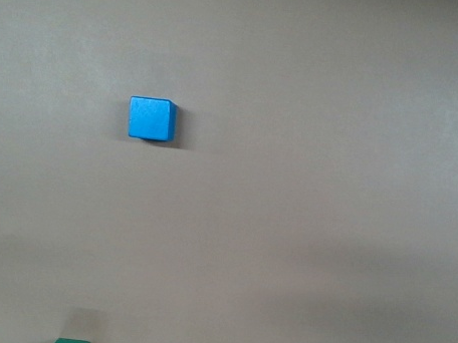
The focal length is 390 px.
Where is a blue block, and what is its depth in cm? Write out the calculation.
Pixel: (153, 115)
Endpoints: (150, 139), (154, 98)
Size in pixels = √((154 - 150)² + (139 - 98)²) = 41 px
True size ≈ 4.9 cm
Distance = focal length × true size / size in pixels = 390 × 4.9 / 41 = 46.6 cm
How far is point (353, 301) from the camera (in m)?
0.573
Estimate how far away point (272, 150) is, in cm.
52.9
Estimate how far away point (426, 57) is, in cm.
50.1
